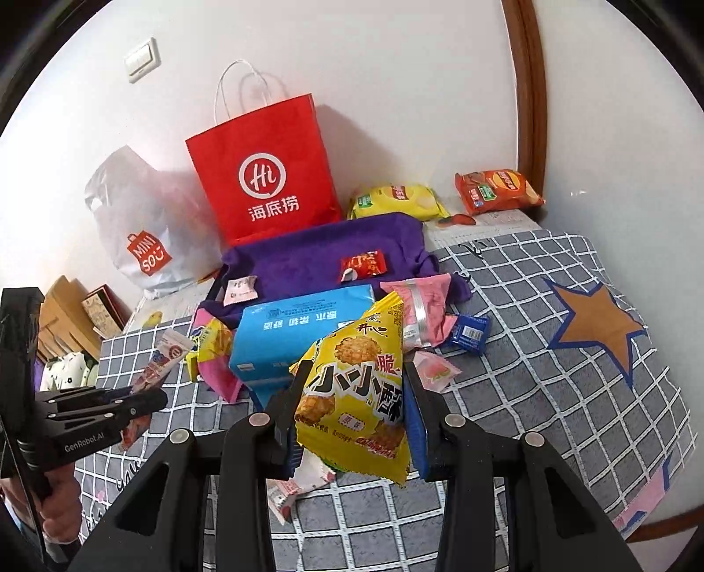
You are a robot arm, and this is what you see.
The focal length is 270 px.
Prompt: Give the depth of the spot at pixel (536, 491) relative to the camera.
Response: 1.7 inches.

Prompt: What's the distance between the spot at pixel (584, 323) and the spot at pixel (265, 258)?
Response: 20.6 inches.

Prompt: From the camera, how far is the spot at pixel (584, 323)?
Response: 9.8 inches.

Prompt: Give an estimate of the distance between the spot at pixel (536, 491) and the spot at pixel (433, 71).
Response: 24.2 inches.

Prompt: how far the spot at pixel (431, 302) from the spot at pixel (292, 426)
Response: 8.7 inches.

